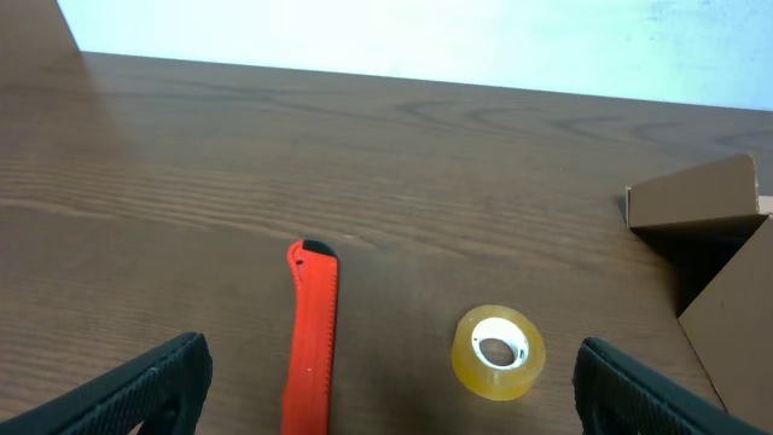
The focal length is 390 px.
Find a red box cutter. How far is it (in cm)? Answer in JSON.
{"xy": [312, 259], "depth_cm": 28.3}
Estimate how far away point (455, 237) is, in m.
0.331
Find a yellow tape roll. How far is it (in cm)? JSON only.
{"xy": [500, 382], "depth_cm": 22.3}
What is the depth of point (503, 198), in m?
0.372
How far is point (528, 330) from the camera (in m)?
0.245
